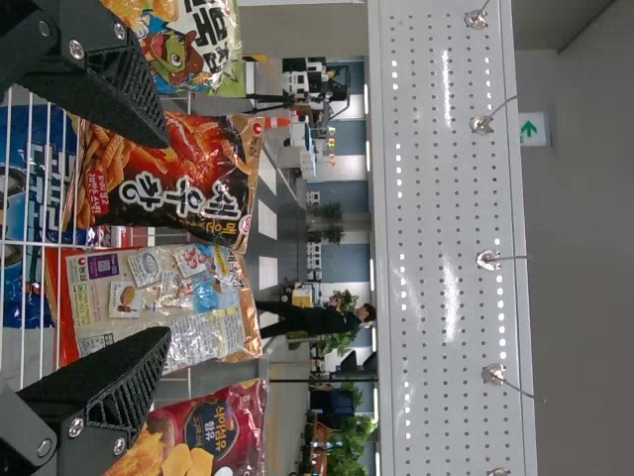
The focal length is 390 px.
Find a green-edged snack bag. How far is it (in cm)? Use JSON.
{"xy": [204, 50], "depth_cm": 48.3}
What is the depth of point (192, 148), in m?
0.451
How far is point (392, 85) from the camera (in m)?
0.498
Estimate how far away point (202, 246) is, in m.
0.475
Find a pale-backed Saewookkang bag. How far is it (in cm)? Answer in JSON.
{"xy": [149, 294], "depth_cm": 43.2}
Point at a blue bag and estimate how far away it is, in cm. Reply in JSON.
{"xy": [23, 149], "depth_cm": 45.1}
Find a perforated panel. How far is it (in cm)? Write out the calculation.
Location: (426, 249)
Opposite edges: (376, 240), (525, 235)
Size in the image = sqrt((525 - 376)^2 + (240 - 235)^2) = 149 px
True size ≈ 19.0 cm
Distance from the camera = focal length * true size / size in the image = 390 * 19.0 / 149 = 49.7 cm
